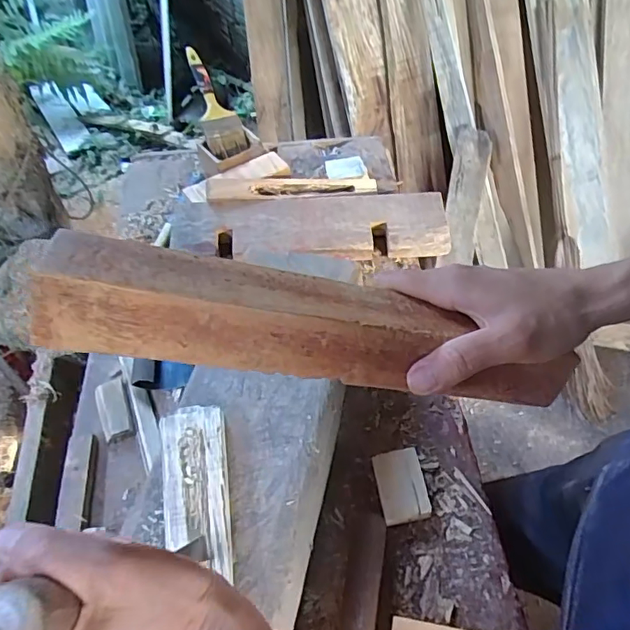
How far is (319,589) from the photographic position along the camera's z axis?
539 mm

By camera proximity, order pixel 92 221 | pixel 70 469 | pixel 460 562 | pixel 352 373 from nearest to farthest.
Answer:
pixel 352 373, pixel 460 562, pixel 70 469, pixel 92 221

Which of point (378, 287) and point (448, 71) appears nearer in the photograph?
point (378, 287)

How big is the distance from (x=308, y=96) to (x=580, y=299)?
50.28 inches

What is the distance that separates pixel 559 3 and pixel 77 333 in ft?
4.47

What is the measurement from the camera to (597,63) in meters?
1.26

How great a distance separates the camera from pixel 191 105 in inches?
69.04

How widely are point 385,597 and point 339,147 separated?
0.78m

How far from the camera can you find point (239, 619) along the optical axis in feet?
0.83

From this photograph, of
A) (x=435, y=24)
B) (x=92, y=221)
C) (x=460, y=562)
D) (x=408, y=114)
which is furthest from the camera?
(x=92, y=221)

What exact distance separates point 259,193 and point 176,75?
1665 mm

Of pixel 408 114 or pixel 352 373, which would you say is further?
pixel 408 114

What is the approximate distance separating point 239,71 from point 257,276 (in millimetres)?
1888

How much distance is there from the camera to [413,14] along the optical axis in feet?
3.95

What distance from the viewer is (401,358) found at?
0.916ft

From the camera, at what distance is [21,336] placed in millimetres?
1075

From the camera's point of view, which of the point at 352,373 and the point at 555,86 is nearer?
the point at 352,373

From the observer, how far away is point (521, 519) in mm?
617

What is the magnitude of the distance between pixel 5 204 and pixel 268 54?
2.469ft

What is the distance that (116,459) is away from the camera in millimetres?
642

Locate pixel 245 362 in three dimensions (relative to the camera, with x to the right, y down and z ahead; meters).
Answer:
(-0.035, 0.024, 0.265)

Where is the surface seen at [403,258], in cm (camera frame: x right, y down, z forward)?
(14.1, -9.0, 81.3)

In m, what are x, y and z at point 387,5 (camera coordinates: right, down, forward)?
(0.168, -0.706, 1.168)
